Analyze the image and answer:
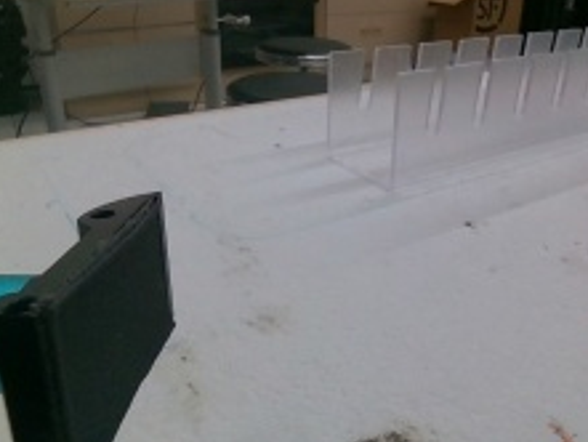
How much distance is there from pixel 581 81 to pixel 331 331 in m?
0.290

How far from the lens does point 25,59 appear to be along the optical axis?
2460 mm

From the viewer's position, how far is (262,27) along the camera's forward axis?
270.8 cm

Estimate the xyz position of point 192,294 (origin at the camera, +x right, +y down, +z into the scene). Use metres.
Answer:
(-0.041, 0.030, 0.241)

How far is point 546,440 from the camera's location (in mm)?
170

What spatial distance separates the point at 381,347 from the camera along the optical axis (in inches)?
8.26

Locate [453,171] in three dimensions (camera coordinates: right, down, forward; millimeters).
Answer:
(100, -31, 354)

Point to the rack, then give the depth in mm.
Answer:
[493, 99], 348 mm

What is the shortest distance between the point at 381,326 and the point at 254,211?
0.114 metres

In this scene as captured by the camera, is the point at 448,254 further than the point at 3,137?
No

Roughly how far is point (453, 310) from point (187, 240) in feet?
0.421

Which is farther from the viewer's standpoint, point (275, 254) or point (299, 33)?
point (299, 33)

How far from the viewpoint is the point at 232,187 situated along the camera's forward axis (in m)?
0.335

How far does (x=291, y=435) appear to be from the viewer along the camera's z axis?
0.175 meters

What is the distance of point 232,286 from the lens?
0.246 meters

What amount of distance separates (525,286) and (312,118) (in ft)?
0.835

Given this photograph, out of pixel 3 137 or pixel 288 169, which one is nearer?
pixel 288 169

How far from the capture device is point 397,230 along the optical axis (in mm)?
288
